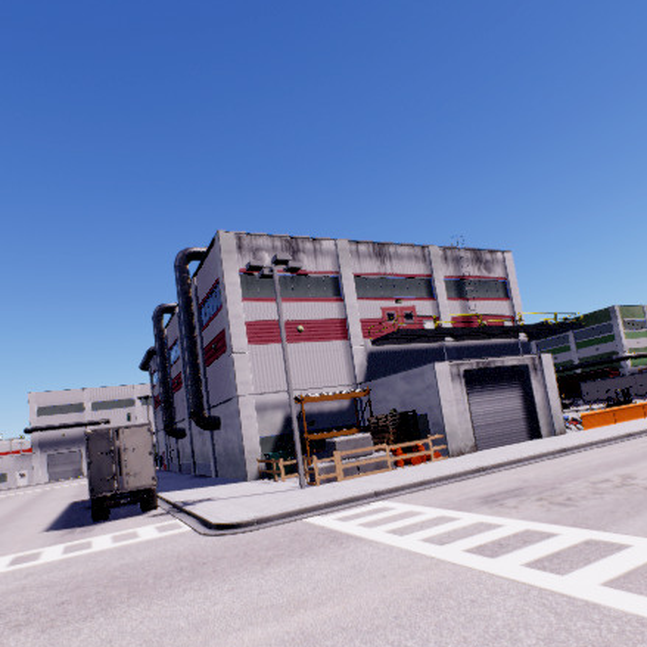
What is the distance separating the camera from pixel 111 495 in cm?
2058

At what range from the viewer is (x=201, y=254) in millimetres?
34115

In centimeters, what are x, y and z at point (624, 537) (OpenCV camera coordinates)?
(539, 383, 790)

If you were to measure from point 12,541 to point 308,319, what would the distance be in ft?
62.1

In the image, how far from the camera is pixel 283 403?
28437mm

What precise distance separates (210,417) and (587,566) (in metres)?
27.4

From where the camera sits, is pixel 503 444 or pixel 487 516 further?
pixel 503 444

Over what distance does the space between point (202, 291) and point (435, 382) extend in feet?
61.7

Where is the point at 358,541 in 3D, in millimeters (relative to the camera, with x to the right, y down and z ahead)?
(813, 5025, 10355)

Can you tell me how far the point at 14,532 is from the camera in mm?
20889

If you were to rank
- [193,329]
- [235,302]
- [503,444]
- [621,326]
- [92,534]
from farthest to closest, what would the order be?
1. [621,326]
2. [193,329]
3. [235,302]
4. [503,444]
5. [92,534]

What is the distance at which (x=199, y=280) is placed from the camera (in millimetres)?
35308

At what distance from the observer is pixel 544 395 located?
26954 mm

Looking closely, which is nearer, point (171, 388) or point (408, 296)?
point (408, 296)

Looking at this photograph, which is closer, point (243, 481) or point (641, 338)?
point (243, 481)

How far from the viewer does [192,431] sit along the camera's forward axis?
4073 centimetres

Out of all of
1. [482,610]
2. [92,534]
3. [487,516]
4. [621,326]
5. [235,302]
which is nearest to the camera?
[482,610]

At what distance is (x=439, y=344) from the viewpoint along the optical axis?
34.8 meters

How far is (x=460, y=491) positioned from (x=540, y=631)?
10.1m

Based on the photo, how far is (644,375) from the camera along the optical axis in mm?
55045

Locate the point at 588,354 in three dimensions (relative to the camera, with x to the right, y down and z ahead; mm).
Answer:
(44862, 5413, 77813)

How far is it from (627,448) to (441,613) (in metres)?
17.2

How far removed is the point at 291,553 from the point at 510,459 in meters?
12.2
